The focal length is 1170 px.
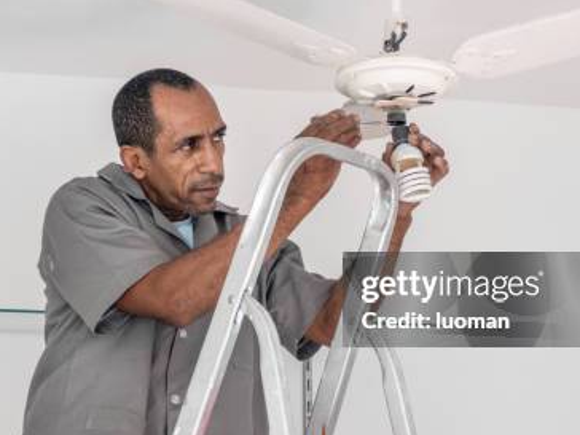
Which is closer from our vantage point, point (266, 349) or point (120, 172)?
point (266, 349)

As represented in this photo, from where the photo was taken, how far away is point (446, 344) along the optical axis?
2.81 metres

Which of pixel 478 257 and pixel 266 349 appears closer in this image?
pixel 266 349

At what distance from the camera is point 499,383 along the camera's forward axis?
2789mm

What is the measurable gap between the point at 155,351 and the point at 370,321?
289mm

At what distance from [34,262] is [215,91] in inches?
23.6

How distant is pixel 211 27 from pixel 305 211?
117cm

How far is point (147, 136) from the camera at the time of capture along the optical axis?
5.48 ft

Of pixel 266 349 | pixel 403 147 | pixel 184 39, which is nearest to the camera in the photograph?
pixel 266 349

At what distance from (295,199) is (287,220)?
0.03 metres

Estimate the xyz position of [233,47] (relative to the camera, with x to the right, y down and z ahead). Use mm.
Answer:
(-124, -374, 2562)

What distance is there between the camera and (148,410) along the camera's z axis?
153 centimetres

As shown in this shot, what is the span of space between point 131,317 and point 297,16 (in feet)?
3.45

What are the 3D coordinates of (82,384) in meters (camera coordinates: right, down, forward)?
(-0.27, 0.21, 1.50)

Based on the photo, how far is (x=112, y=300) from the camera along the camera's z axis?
1425 millimetres

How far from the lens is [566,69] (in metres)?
2.70

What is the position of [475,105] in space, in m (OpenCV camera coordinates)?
(0.46, -0.28, 2.94)

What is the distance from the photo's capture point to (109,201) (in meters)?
1.56

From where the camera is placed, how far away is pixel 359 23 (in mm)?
2423

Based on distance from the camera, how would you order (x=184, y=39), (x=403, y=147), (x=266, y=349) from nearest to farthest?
(x=266, y=349) < (x=403, y=147) < (x=184, y=39)

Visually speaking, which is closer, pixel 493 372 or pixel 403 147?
pixel 403 147

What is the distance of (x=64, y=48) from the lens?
2580mm

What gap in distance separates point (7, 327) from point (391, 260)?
1237 millimetres
